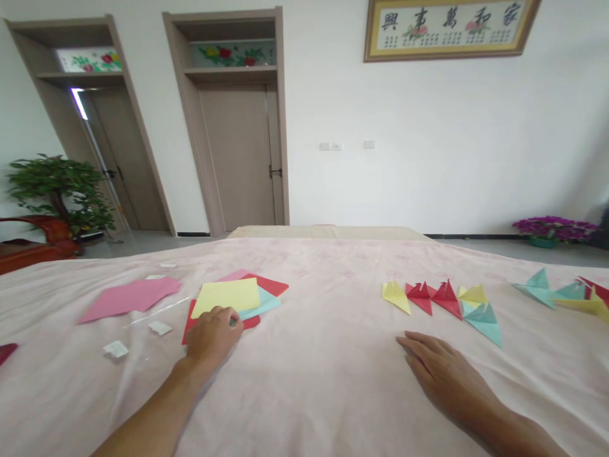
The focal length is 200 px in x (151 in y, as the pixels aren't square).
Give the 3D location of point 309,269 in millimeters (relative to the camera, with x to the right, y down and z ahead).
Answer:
(16, 179, 658)

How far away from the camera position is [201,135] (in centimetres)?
182.7

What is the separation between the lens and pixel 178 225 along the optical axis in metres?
2.221

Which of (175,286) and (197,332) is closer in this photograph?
(197,332)

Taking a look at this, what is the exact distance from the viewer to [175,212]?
2130 mm

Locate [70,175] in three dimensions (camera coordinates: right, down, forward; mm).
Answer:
(-1974, -591, 1617)

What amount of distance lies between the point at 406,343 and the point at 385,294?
0.158 metres

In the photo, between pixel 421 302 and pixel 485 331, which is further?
pixel 421 302

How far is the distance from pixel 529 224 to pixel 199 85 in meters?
3.655

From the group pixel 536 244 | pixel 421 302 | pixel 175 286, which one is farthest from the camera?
pixel 536 244

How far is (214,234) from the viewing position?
2.227m

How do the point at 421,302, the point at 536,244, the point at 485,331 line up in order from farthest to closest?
the point at 536,244 > the point at 421,302 > the point at 485,331

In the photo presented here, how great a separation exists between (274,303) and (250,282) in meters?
0.131

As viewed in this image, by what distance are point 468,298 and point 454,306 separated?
5.9 cm

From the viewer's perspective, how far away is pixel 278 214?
236.8cm

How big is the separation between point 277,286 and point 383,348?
0.298 metres

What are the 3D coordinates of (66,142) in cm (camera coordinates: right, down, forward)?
(-224.5, -108.1, 179.8)

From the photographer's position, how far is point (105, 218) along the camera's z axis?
6.320 feet

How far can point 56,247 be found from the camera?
1.402 m

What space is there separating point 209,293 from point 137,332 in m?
0.162

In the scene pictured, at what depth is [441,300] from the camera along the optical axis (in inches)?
19.72

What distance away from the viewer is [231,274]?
2.044ft
